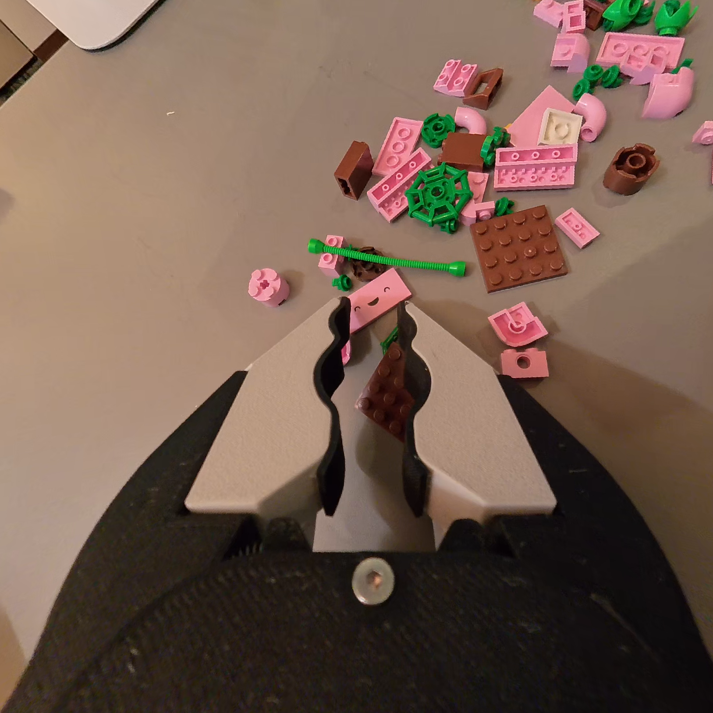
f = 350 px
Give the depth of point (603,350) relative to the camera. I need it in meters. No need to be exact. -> Somewhere near 0.13m.
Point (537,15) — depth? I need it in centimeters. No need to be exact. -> 16cm, roughly.
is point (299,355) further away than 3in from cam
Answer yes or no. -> yes
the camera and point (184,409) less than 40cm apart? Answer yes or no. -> yes
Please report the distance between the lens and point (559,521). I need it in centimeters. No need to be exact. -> Close to 6cm.
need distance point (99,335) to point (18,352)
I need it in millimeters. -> I get 53mm.
